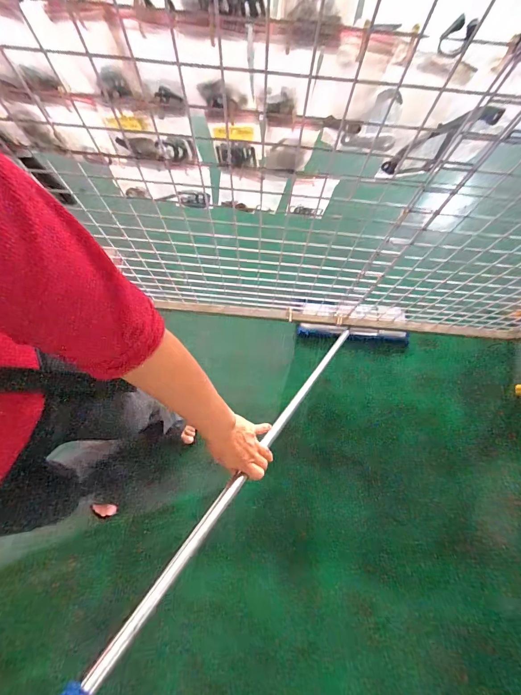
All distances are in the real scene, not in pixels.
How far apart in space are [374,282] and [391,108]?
1.574 ft

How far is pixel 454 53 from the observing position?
1.121 feet

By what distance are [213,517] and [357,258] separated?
1.912 feet

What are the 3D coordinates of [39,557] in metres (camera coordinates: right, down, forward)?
(-0.942, 0.894, 1.433)

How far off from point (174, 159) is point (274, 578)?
48.56 inches

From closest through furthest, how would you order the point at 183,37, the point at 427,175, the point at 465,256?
the point at 183,37 < the point at 427,175 < the point at 465,256

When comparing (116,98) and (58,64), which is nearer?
(58,64)

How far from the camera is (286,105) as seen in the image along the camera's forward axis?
415 mm

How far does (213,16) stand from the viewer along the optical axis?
0.33 m

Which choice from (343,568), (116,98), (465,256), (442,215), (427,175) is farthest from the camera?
(343,568)

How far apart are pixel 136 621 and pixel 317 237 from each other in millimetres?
655

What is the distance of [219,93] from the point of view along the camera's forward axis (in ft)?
1.35

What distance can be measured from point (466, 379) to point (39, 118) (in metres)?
1.36

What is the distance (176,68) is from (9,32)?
173 millimetres

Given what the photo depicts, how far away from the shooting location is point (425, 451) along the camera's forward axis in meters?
1.23

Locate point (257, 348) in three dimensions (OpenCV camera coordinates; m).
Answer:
(-0.010, 0.004, 1.172)

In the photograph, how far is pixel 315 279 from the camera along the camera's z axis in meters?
0.87

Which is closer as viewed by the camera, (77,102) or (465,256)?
(77,102)

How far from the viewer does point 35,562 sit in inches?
55.88

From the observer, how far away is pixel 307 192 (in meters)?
0.56

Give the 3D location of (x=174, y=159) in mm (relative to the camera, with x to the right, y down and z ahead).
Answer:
(-132, -289, 516)

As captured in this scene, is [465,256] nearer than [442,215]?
No

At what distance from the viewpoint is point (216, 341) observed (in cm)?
117.2
